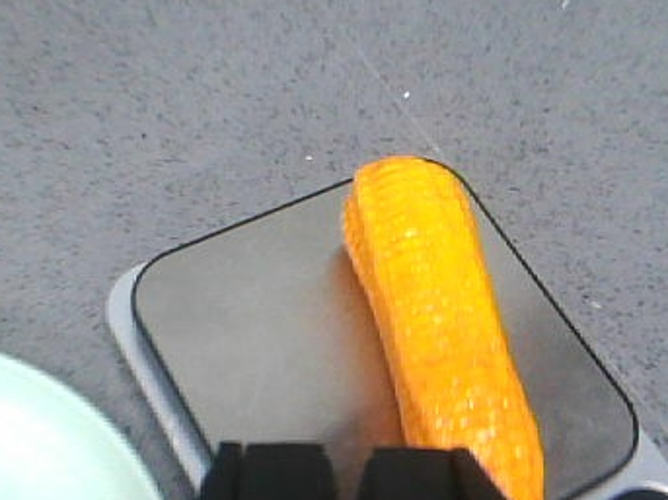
proximity winner point (230,376) vs point (129,232): Point (230,376)
point (355,464) camera distance: 309 mm
point (441,321) range from camera: 277 mm
